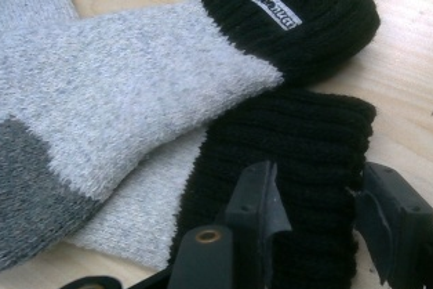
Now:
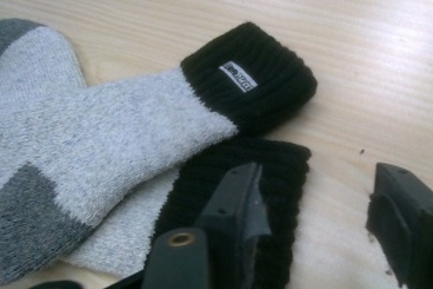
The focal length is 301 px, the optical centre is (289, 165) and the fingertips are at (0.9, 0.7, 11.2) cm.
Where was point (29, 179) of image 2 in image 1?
[14, 137]
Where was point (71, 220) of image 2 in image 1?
[72, 193]
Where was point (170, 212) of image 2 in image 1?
[199, 184]
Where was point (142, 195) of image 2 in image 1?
[161, 161]
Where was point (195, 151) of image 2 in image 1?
[228, 105]
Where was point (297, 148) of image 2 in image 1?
[363, 104]
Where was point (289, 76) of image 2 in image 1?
[347, 8]
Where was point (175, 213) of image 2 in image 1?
[206, 186]
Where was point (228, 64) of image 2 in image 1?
out of view
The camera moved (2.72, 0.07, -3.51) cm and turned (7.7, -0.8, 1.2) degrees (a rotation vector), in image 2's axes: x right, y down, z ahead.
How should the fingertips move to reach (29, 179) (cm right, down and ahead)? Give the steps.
In image 1: (14, 137)
Lens distortion: small
Without the rotation = (14, 137) rotated by (-7.7, 0.8, -1.2) degrees = (22, 183)
Shift in x = 22 - 29 = -7 px, too small to triangulate
Depth: about 15.4 cm
Right of the camera = (x - centre x) * depth / focal length = (29 - 289) * 15.4 / 301 = -13.3 cm
Down from the camera = (y - centre y) * depth / focal length = (179 - 165) * 15.4 / 301 = 0.7 cm
From the fingertips = (right, down, depth) - fingertips = (-13.3, 0.7, 15.4) - (0.9, 0.7, 11.2) = (-14.2, 0.0, 4.2) cm
If I closed now, would that point be between the fingertips? no
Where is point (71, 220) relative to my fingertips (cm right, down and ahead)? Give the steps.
In image 1: (72, 193)
Lens distortion: small
Without the rotation = (72, 193) rotated by (-7.7, 0.8, -1.2) degrees = (75, 239)
Shift in y = 239 - 220 = 19 px
Pixels from centre = 239 - 165 = 74 px
Depth = (focal length * move down - pixels from centre * move ahead) / shift = (301 * 0.07 - 74 * (-3.51)) / 19 = (21.07 - (-259.74)) / 19 = 280.81 / 19 = 14.8 cm
Right of the camera = (x - centre x) * depth / focal length = (71 - 289) * 14.8 / 301 = -10.7 cm
Down from the camera = (y - centre y) * depth / focal length = (220 - 165) * 14.8 / 301 = 2.7 cm
From the fingertips = (right, down, depth) - fingertips = (-10.7, 2.7, 14.8) - (0.9, 0.7, 11.2) = (-11.6, 2.0, 3.6) cm
If I closed now, would that point be between the fingertips? no
